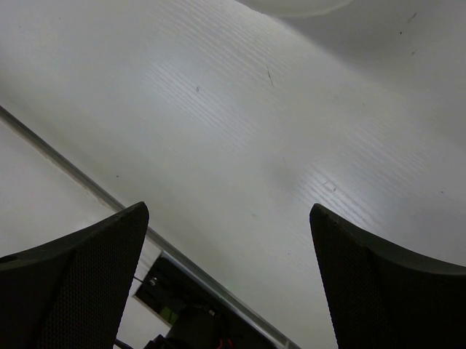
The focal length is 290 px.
Measured from the fingertips, the metal strip is 26 centimetres away.
